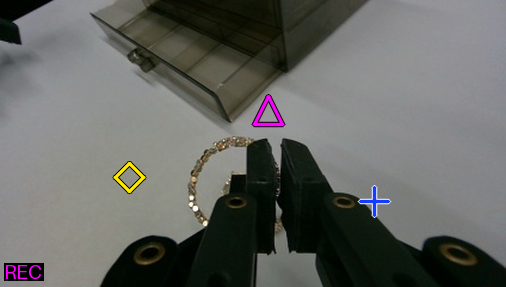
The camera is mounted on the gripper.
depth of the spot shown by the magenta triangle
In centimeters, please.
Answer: around 19.3 cm
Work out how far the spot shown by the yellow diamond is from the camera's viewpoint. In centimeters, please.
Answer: around 18.3 cm
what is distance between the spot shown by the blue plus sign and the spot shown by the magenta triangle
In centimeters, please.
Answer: around 9.4 cm
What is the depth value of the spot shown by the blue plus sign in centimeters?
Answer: around 14.0 cm
